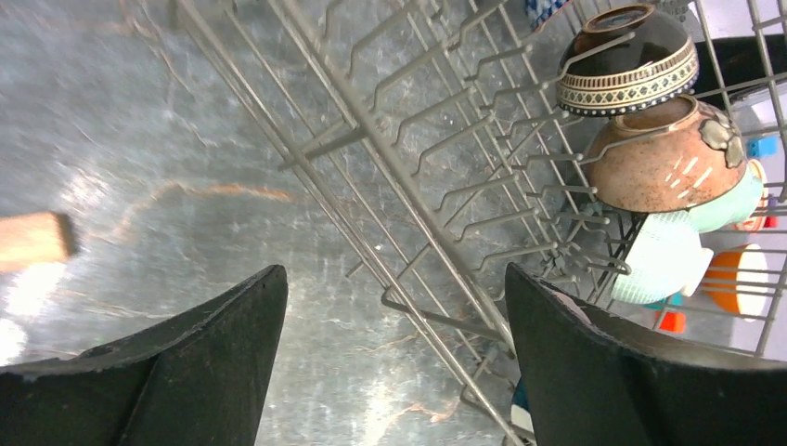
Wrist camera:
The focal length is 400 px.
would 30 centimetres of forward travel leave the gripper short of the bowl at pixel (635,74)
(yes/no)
no
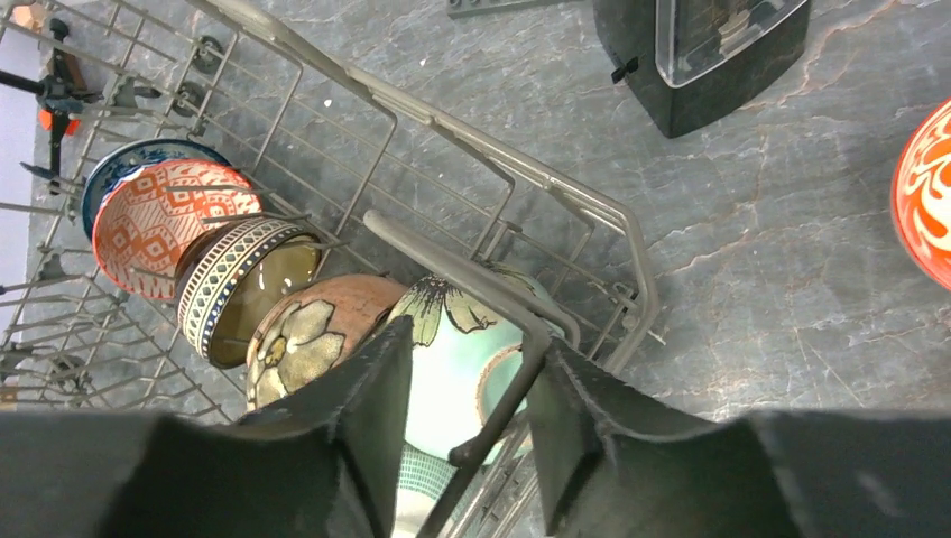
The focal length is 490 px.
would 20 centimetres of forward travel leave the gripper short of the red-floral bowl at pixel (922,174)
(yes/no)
no
